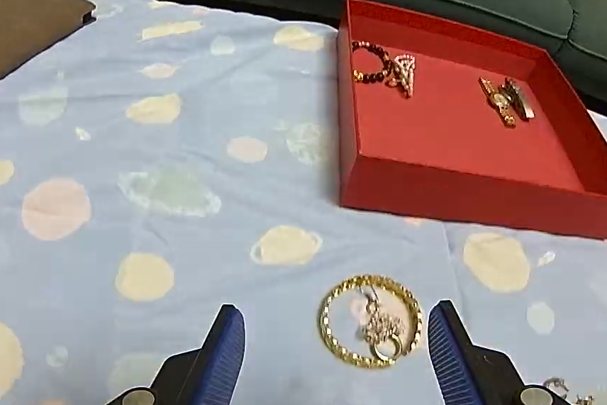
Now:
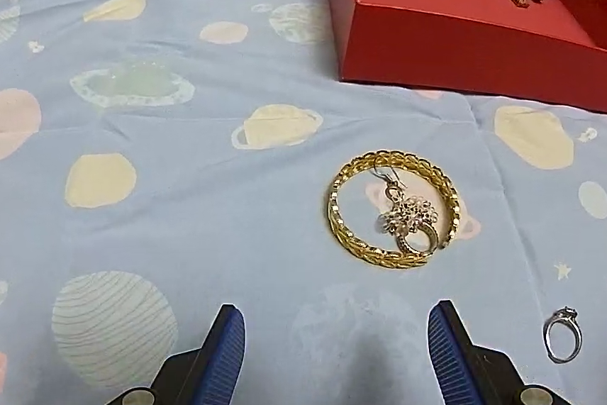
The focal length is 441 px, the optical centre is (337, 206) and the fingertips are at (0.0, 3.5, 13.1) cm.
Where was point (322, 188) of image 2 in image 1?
[317, 302]
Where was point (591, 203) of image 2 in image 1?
[537, 321]
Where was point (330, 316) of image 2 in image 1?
[314, 402]
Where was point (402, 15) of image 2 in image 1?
[396, 164]
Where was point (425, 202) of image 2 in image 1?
[396, 318]
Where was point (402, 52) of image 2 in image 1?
[392, 190]
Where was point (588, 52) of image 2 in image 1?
[552, 192]
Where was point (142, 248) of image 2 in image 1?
[178, 338]
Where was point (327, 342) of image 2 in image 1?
out of view
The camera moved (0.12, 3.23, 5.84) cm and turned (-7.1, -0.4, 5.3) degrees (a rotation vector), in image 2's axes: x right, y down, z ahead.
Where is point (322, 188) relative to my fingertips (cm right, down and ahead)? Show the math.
Same point in image 1: (317, 302)
Lens distortion: small
Corrected for the turn = (317, 302) rotated by (7.1, 0.4, -5.3) degrees = (327, 247)
Disparity in y = 247 - 188 = 59 px
Pixels from centre = 247 - 206 = 41 px
Depth = (focal length · move down - pixels from centre · move ahead) / disparity = (441 · 3.23 - 41 · 5.84) / 59 = (1424.43 - 239.44) / 59 = 1184.99 / 59 = 20.1 cm
Right of the camera = (x - centre x) · depth / focal length = (322 - 337) · 20.1 / 441 = -0.7 cm
Down from the camera = (y - centre y) · depth / focal length = (188 - 206) · 20.1 / 441 = -0.8 cm
From the fingertips = (right, down, depth) - fingertips = (-0.7, -0.8, 20.1) - (0.0, 3.5, 13.1) = (-0.7, -4.3, 7.0) cm
Is that point where the fingertips would close? no
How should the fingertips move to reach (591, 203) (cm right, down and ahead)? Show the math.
Same point in image 1: (537, 321)
Lens distortion: too large to triangulate
Estimated depth ≈ 21.4 cm
Right of the camera ≈ 14.0 cm
Down from the camera ≈ -0.2 cm
From the fingertips = (right, down, depth) - fingertips = (14.0, -0.2, 21.4) - (0.0, 3.5, 13.1) = (14.0, -3.7, 8.3) cm
Is that point where the fingertips would close? no
